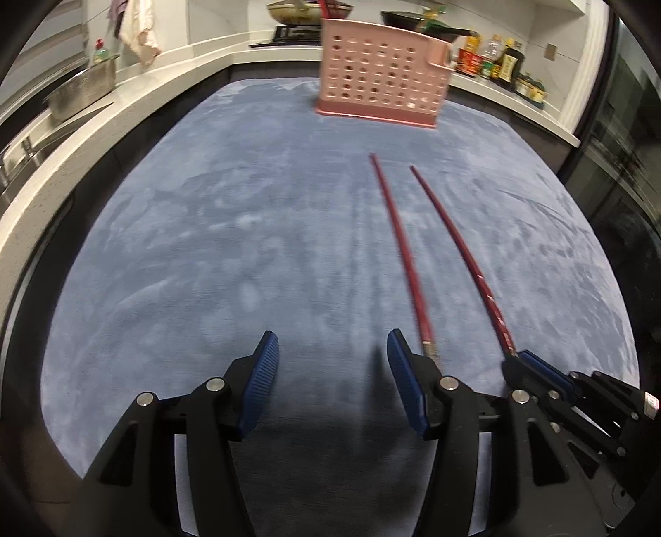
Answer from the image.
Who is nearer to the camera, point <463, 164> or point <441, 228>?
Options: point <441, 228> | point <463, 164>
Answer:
point <441, 228>
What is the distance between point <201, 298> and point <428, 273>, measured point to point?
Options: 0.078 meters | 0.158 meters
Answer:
0.158 meters
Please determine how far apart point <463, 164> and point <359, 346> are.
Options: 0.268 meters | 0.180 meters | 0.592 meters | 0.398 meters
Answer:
0.268 meters
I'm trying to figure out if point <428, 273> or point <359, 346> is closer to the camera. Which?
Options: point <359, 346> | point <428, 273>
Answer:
point <359, 346>
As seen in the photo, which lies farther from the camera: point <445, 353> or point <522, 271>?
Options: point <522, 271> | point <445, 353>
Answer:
point <522, 271>
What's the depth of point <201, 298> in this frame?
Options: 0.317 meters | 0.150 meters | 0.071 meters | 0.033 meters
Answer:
0.150 meters
